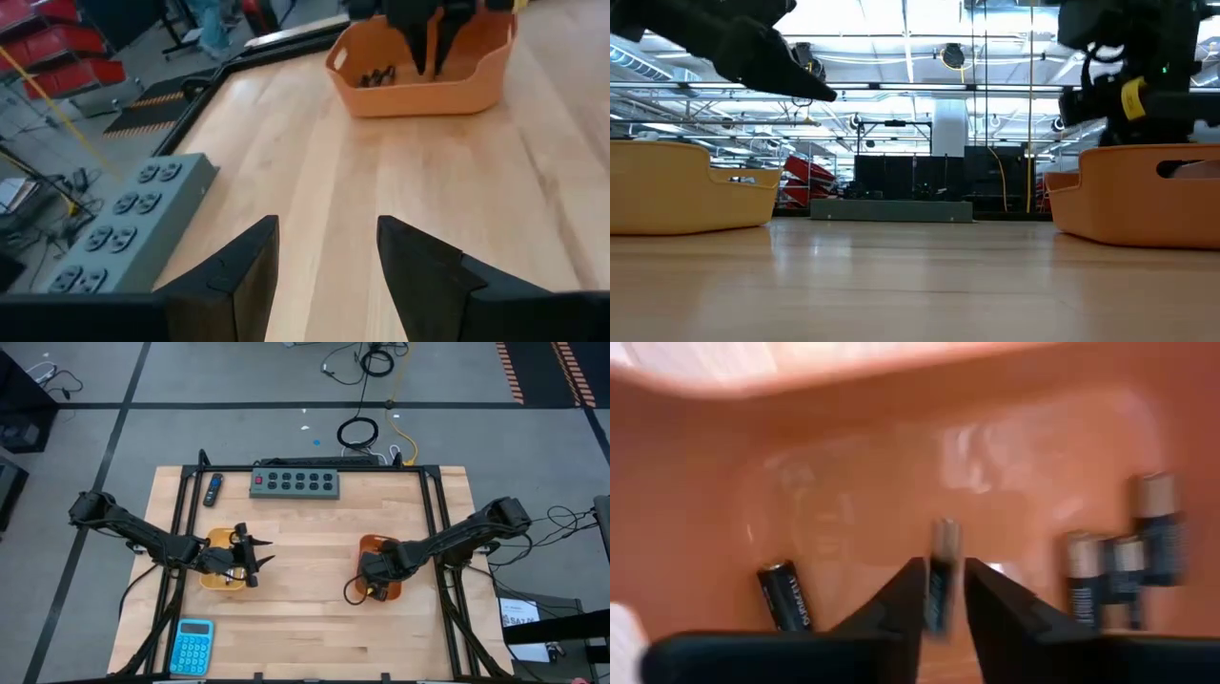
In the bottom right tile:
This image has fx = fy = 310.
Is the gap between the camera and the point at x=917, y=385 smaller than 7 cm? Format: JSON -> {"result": false}
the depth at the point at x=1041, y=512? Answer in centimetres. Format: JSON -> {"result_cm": 14}
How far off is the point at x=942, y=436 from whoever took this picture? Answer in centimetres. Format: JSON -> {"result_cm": 13}
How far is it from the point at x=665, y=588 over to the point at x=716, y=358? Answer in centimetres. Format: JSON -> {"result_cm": 9}
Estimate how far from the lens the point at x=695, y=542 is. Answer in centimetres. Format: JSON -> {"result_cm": 11}
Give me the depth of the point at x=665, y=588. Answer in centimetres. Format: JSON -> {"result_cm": 10}
